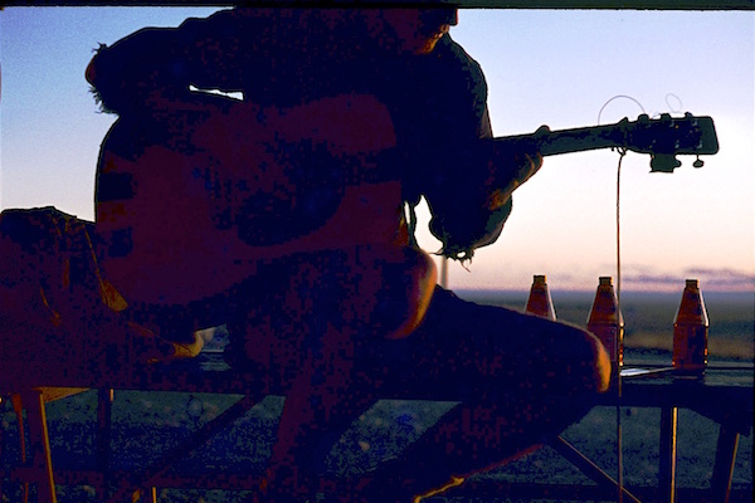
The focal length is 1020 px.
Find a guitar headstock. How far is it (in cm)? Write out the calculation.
Location: (670, 138)
Edges: (623, 138), (717, 138)
Apparent span = 717 − 623 = 94 px
Actual span ≈ 16.5 cm
Depth = focal length × actual span / apparent span = 1020 × 16.5 / 94 = 179.0 cm
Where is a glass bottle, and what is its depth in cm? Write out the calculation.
Location: (608, 322)
Edges: (600, 277), (617, 372)
Apparent span = √((617 − 600)² + (372 − 277)²) = 97 px
Actual span ≈ 18.8 cm
Depth = focal length × actual span / apparent span = 1020 × 18.8 / 97 = 197.7 cm
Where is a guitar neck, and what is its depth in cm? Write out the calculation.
Location: (628, 136)
Edges: (495, 138), (714, 133)
Apparent span = √((714 − 495)² + (138 − 133)²) = 219 px
Actual span ≈ 38.4 cm
Depth = focal length × actual span / apparent span = 1020 × 38.4 / 219 = 178.8 cm
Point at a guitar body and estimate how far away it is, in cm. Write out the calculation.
Location: (247, 195)
Edges: (96, 205), (398, 185)
Apparent span = √((398 − 96)² + (205 − 185)²) = 303 px
Actual span ≈ 47.4 cm
Depth = focal length × actual span / apparent span = 1020 × 47.4 / 303 = 159.6 cm
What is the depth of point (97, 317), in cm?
171.9
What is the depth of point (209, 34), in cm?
162.5
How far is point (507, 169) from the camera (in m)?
1.73
